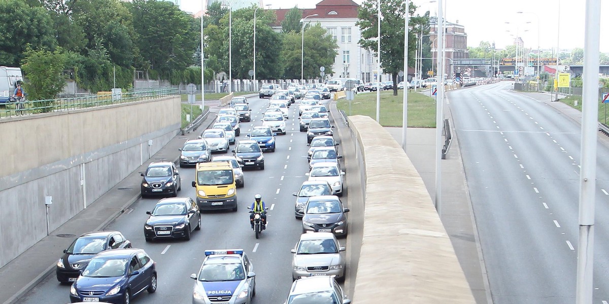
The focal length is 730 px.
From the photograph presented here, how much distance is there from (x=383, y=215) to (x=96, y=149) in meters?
21.0

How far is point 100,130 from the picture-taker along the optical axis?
36000 millimetres

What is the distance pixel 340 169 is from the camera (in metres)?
35.9

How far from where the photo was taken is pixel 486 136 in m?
51.5

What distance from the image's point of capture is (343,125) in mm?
58969

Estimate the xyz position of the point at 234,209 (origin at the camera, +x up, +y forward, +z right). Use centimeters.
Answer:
(-244, 3103, -298)

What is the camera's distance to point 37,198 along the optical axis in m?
27.0

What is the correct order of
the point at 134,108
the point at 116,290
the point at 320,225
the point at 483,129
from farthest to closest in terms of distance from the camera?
1. the point at 483,129
2. the point at 134,108
3. the point at 320,225
4. the point at 116,290

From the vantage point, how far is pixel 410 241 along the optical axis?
1445cm

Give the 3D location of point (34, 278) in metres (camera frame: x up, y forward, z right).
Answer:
(-3.80, 21.77, -8.10)

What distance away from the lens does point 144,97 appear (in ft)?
158

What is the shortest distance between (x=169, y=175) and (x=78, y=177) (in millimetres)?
4368

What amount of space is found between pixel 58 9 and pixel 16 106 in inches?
1899

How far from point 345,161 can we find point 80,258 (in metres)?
22.4

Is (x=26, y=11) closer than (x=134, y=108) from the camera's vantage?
No

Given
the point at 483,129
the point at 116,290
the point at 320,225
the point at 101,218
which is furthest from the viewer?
the point at 483,129

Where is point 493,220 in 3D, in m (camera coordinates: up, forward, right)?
(-2.68, 28.23, 7.35)

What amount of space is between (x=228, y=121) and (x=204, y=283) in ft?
122

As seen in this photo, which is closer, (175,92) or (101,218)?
(101,218)

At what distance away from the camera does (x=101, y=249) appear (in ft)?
71.7

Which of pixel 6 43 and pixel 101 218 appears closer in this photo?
pixel 101 218

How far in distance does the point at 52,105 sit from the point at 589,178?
84.8 ft

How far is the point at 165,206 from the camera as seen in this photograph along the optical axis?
1062 inches
